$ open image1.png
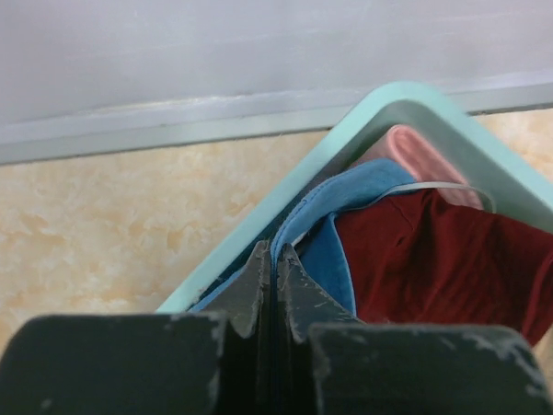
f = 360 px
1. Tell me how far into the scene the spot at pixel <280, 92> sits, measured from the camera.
around 35.0cm
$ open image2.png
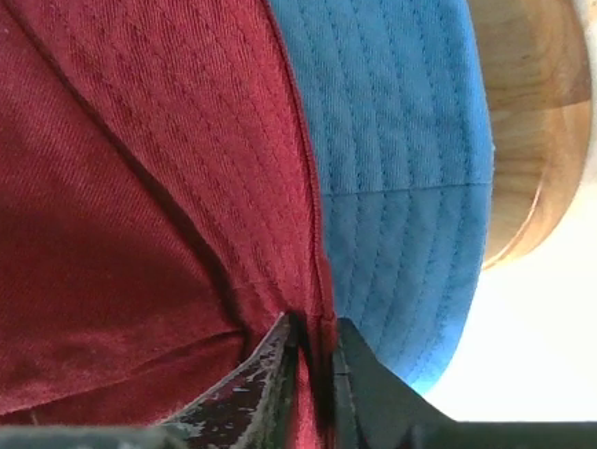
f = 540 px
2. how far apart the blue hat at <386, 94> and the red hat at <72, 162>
around 8.6cm
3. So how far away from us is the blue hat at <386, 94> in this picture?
around 13.6cm
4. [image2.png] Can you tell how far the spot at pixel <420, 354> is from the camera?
around 14.8cm
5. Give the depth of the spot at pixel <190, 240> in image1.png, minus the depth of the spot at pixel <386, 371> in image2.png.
23.3cm
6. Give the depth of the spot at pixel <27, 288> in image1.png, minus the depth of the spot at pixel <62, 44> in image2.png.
18.0cm
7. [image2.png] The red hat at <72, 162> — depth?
around 15.1cm
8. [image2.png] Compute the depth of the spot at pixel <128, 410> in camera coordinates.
around 15.1cm
